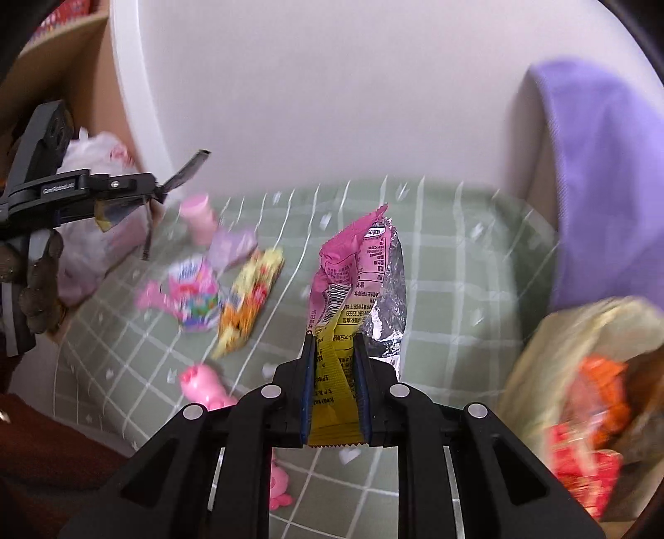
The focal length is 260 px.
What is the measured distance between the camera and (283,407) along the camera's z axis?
2.90 inches

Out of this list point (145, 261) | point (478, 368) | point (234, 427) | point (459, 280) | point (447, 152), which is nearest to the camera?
point (234, 427)

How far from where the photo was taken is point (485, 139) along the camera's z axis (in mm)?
234

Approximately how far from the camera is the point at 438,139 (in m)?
0.258

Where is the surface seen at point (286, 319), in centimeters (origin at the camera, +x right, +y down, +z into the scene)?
(-4.8, 4.4, 27.0)

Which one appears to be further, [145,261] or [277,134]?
[145,261]

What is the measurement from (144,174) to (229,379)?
0.679ft

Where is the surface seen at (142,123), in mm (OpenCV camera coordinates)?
(-357, -291, 316)

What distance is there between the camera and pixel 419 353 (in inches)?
8.80

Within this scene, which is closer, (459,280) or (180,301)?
(459,280)

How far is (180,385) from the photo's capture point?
217 millimetres

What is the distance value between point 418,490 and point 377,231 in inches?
4.72

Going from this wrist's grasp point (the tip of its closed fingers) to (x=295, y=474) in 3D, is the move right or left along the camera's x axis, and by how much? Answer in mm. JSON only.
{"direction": "left", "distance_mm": 30}

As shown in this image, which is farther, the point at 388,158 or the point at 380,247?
the point at 388,158

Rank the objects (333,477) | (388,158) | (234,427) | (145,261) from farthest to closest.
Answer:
(145,261)
(388,158)
(333,477)
(234,427)

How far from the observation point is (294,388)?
0.082 meters

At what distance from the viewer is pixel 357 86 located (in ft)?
0.794

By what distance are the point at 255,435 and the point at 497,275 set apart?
0.276 meters

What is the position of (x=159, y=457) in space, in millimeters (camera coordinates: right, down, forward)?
(-44, 45, 42)

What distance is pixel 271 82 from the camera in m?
0.261

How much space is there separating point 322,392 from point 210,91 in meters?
0.424

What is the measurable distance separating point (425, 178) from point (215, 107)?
13.04 inches

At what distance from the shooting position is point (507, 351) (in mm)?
195

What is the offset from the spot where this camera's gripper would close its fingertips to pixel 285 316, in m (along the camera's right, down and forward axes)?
(-0.051, 0.004, 0.143)

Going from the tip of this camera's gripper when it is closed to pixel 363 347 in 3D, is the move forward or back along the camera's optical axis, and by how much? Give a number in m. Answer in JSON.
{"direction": "back", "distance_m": 0.032}

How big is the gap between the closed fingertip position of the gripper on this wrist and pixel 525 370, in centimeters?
14.6

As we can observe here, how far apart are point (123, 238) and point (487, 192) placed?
0.568 meters
